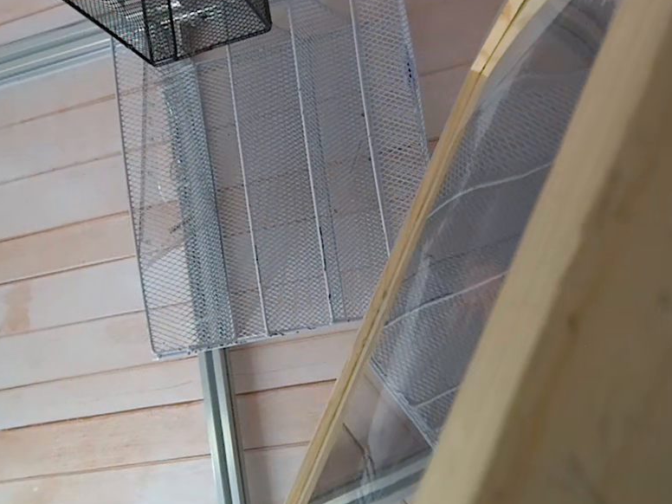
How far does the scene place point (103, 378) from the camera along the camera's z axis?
0.762 meters

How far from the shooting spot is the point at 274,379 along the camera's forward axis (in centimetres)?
70.5

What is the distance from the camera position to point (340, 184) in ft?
2.218

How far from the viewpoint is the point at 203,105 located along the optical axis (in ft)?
2.359

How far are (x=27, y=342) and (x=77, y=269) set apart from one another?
121mm

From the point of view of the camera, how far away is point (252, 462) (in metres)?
0.703

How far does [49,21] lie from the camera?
76.6 cm

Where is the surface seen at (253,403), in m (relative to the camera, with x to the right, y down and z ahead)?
(-0.102, 0.177, 0.708)

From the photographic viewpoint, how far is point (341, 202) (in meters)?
0.675

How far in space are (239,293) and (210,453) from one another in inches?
7.68

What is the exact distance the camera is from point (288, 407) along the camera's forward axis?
2.293 feet

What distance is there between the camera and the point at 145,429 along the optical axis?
741 mm

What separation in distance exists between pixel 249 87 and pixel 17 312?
1.420 feet

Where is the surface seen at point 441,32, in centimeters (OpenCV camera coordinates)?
(12.2, -23.5, 68.6)

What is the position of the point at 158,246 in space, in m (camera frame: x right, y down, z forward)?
(-0.188, -0.004, 0.620)

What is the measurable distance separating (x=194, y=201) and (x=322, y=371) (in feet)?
0.793
